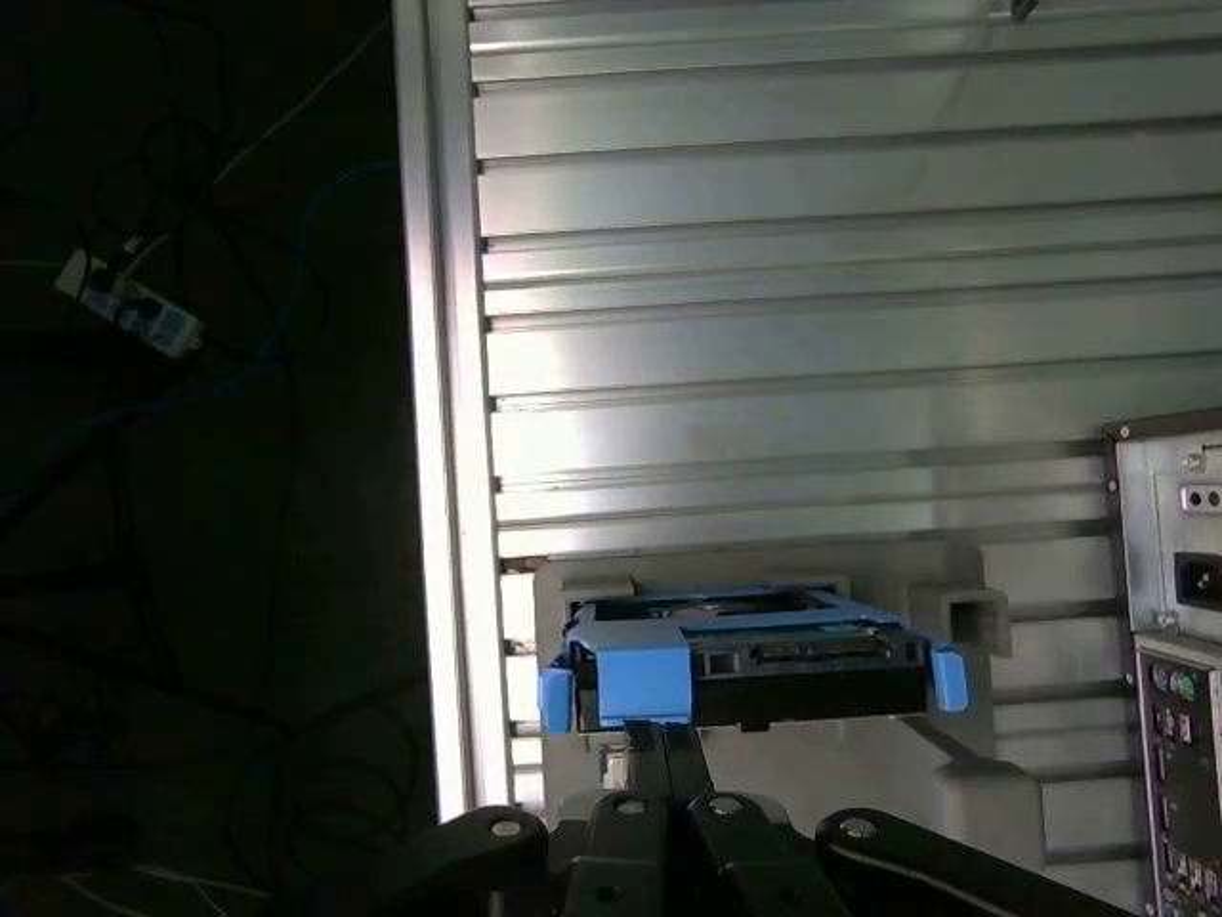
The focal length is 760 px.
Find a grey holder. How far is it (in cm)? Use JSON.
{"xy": [967, 621], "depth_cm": 34.2}
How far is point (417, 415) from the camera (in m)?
0.37
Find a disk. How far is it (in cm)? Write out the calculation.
Position in the image: (762, 661)
Opposite edges: (541, 671), (957, 647)
Apparent size = sqrt((957 - 541)**2 + (671 - 647)**2) = 417 px
Physical size ~ 11.5 cm
Depth = focal length * physical size / apparent size = 760 * 11.5 / 417 = 21.0 cm
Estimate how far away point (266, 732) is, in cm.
117.9
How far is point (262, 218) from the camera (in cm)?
120.0
